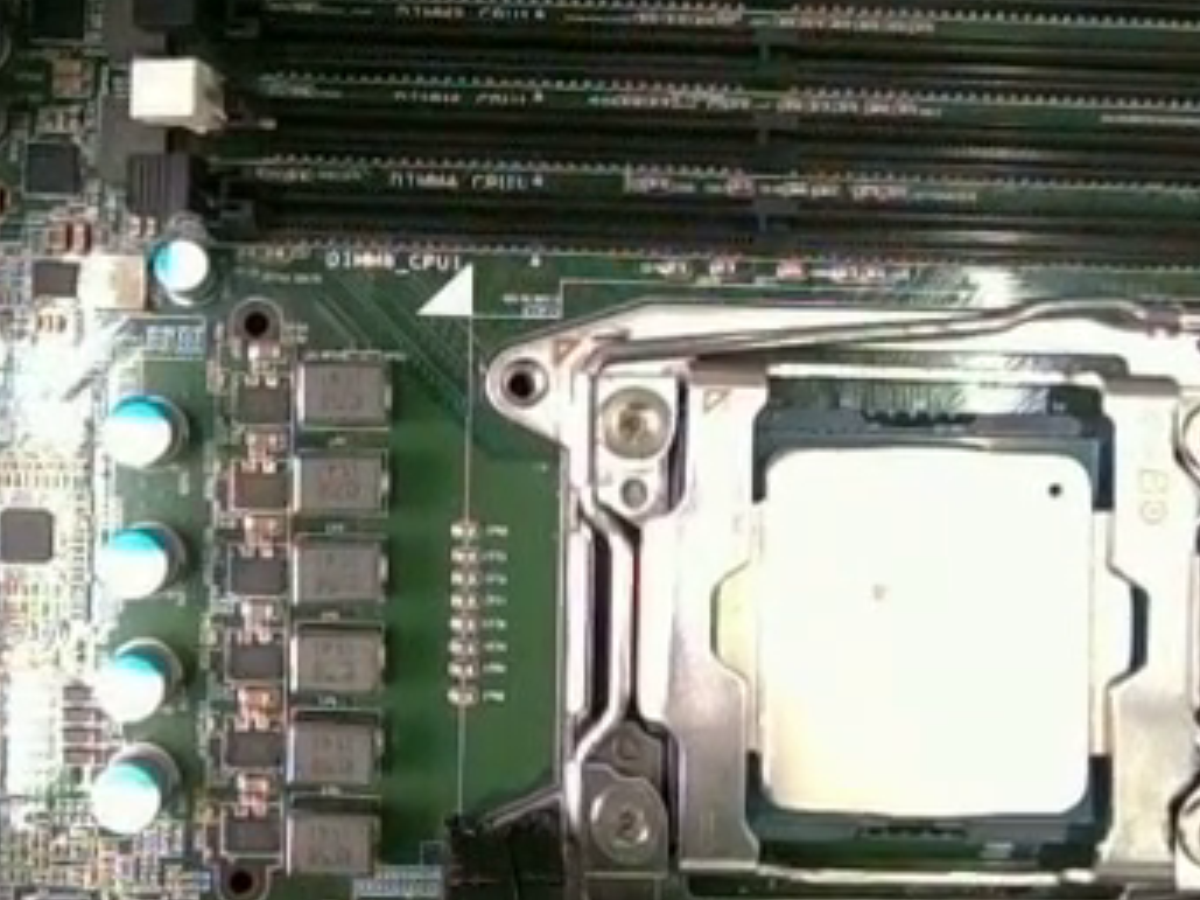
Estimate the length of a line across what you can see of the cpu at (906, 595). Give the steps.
Actual size ≈ 4.3 cm
Edge pixels: (906, 446), (906, 814)
Apparent size = 814 - 446 = 368 px
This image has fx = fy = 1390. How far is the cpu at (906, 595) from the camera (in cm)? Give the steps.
Depth = focal length × actual size / apparent size = 1390 × 4.3 / 368 = 16.2 cm
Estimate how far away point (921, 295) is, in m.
0.169
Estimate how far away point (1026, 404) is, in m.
0.167
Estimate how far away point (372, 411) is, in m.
0.162
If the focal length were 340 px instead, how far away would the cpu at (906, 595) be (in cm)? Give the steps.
Depth = focal length × actual size / apparent size = 340 × 4.3 / 368 = 4.0 cm
